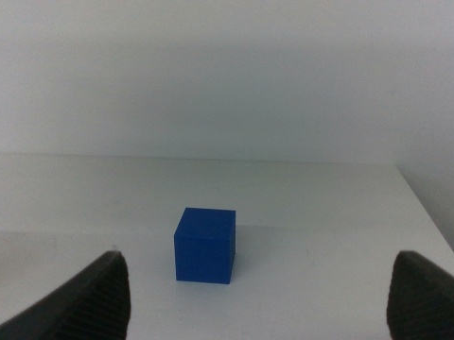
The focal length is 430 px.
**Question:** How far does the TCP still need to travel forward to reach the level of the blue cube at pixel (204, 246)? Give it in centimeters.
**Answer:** 23.0 centimeters.

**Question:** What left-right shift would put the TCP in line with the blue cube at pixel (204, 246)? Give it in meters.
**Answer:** Left 0.034 meters.

